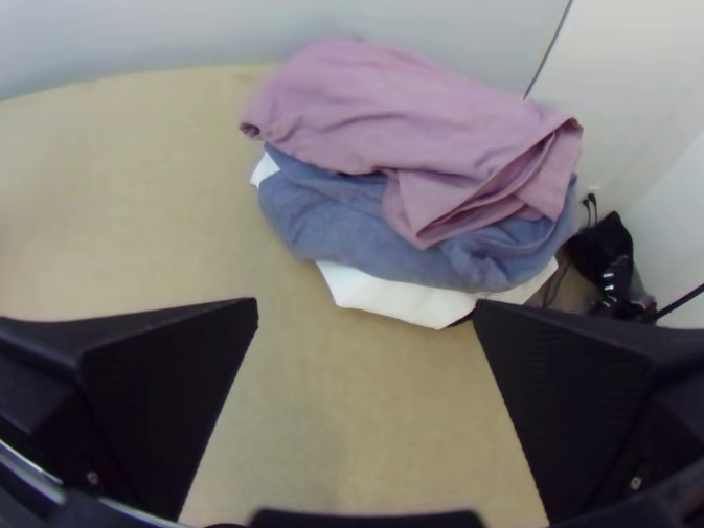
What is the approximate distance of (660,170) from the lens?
104.8 cm

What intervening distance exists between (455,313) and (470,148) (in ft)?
0.446

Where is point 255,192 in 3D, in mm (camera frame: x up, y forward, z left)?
(78, 389, 109)

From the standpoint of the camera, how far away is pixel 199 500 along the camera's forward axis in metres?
0.244

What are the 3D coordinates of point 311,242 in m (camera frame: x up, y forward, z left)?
(0.019, 0.320, 0.036)

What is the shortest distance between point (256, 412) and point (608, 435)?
291 mm

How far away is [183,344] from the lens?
0.233ft

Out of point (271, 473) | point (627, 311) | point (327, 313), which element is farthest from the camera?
point (627, 311)

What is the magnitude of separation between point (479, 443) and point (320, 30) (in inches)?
25.11

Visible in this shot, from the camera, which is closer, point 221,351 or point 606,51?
point 221,351

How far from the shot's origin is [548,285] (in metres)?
1.375

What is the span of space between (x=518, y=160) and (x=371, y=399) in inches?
9.08

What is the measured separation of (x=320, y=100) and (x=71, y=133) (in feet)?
1.381

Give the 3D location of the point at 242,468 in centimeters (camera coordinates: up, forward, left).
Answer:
(-18.0, 26.5, 9.5)

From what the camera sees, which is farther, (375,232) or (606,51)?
(606,51)

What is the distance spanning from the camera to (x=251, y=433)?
0.921ft

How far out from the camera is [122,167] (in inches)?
15.03

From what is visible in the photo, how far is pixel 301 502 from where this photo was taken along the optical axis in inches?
10.15

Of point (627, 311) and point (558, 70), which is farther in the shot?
point (627, 311)

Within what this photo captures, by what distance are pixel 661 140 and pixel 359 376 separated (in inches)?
52.75

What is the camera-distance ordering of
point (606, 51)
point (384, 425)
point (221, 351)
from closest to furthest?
point (221, 351) → point (384, 425) → point (606, 51)

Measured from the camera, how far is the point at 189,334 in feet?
0.241

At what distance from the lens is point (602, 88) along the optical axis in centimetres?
66.9
